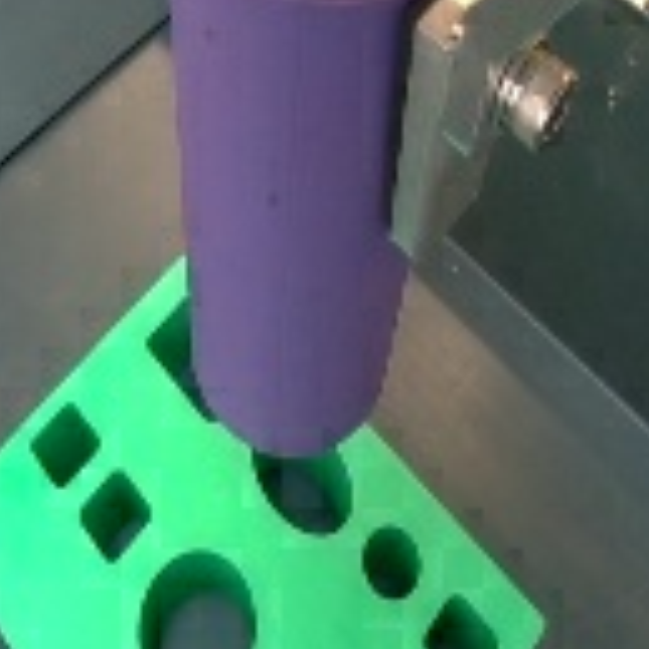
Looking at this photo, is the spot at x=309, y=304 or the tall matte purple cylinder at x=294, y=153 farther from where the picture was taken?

spot at x=309, y=304

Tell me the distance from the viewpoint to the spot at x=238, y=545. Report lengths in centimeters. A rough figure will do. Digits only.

37

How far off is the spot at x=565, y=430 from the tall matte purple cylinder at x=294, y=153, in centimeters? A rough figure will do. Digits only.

37

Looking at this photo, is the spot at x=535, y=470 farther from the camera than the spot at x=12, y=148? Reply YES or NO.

NO

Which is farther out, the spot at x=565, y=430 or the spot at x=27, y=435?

spot at x=565, y=430

